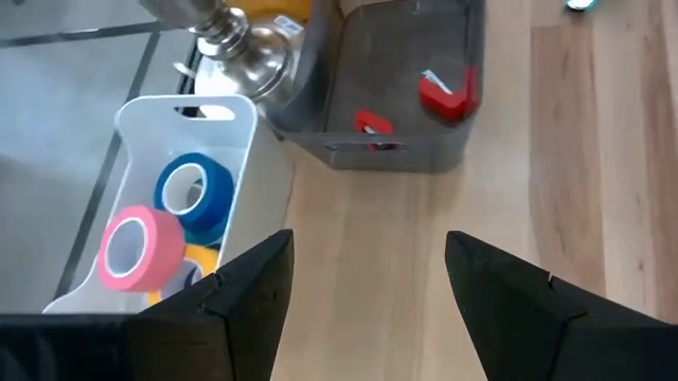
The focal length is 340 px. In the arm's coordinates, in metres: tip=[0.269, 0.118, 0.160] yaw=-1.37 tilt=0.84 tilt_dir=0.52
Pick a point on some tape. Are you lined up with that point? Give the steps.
Tape: at (142, 249)
Going straight down, the gripper lands at: (428, 309)
Offset right in the image ≈ -0.190 m
Offset up in the image ≈ 0.040 m
Image right, in the arm's axes = (cos(yaw), sin(yaw)) = (cos(-1.37), sin(-1.37)) = (0.199, -0.980)
Image up, in the arm's axes = (-sin(yaw), cos(yaw)) = (0.980, 0.199)
Move = offset right × image right + offset up × image up = -0.190 × (0.199, -0.980) + 0.040 × (0.980, 0.199) = (0.001, 0.194) m
Goal = tip + move = (0.269, 0.118) + (0.001, 0.194) = (0.270, 0.312) m
Length of the move = √(0.001² + 0.194²) = 0.194 m
Lined up (within 0.02 m)? 0.194 ≥ 0.02, so no
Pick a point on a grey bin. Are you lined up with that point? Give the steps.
Grey bin: at (371, 49)
Going straight down, the gripper lands at: (428, 309)
Offset right in the image ≈ -0.026 m
Offset up in the image ≈ 0.235 m
Image right, in the arm's axes = (cos(yaw), sin(yaw)) = (cos(-1.37), sin(-1.37)) = (0.199, -0.980)
Image up, in the arm's axes = (-sin(yaw), cos(yaw)) = (0.980, 0.199)
Move = offset right × image right + offset up × image up = -0.026 × (0.199, -0.980) + 0.235 × (0.980, 0.199) = (0.225, 0.072) m
Goal = tip + move = (0.269, 0.118) + (0.225, 0.072) = (0.494, 0.190) m
Length of the move = √(0.225² + 0.072²) = 0.236 m
Lined up (within 0.02 m)? 0.236 ≥ 0.02, so no
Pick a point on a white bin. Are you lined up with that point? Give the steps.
White bin: at (161, 133)
Going straight down, the gripper lands at: (428, 309)
Offset right in the image ≈ -0.210 m
Offset up in the image ≈ 0.149 m
Image right, in the arm's axes = (cos(yaw), sin(yaw)) = (cos(-1.37), sin(-1.37)) = (0.199, -0.980)
Image up, in the arm's axes = (-sin(yaw), cos(yaw)) = (0.980, 0.199)
Move = offset right × image right + offset up × image up = -0.210 × (0.199, -0.980) + 0.149 × (0.980, 0.199) = (0.104, 0.235) m
Goal = tip + move = (0.269, 0.118) + (0.104, 0.235) = (0.373, 0.353) m
Length of the move = √(0.104² + 0.235²) = 0.257 m
Lined up (within 0.02 m)? 0.257 ≥ 0.02, so no
